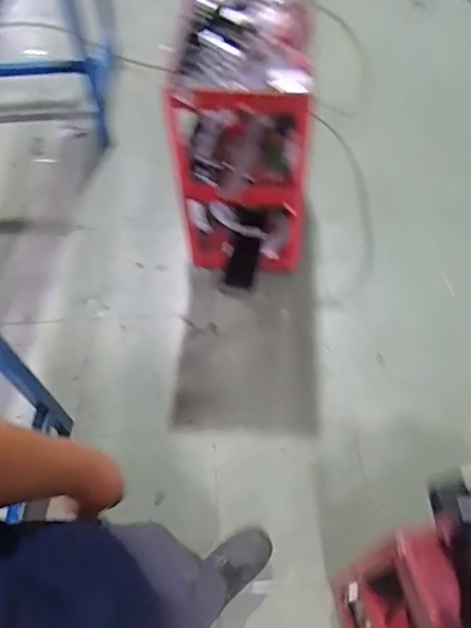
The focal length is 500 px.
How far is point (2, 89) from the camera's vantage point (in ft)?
7.28

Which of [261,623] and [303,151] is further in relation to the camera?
[303,151]

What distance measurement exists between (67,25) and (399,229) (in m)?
1.92

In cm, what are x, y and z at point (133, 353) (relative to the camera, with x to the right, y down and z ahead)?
(-33.4, 12.9, 163.5)

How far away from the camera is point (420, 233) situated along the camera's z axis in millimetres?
1888

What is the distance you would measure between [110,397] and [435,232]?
1309 millimetres

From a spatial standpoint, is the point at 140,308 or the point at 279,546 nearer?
the point at 279,546

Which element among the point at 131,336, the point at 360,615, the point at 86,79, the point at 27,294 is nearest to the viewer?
the point at 360,615

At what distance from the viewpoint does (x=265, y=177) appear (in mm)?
1491

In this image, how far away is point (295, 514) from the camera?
1322 millimetres

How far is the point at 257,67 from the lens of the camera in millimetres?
1327

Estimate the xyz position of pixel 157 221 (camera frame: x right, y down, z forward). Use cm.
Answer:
(-30.5, -36.1, 194.4)

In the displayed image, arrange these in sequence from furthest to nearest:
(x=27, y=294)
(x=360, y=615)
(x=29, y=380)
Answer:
1. (x=27, y=294)
2. (x=29, y=380)
3. (x=360, y=615)

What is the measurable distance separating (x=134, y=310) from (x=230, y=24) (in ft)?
3.00

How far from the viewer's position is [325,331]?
170.0cm

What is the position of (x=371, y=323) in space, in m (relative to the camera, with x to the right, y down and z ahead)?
(0.469, 0.034, 1.723)

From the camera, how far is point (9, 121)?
7.482 feet

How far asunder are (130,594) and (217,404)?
105.5 cm

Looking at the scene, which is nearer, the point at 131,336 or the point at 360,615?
the point at 360,615

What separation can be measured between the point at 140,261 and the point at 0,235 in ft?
1.73

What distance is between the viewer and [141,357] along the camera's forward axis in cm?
162.8

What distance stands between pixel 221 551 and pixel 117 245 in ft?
3.71

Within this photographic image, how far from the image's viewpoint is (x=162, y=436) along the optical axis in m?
1.47
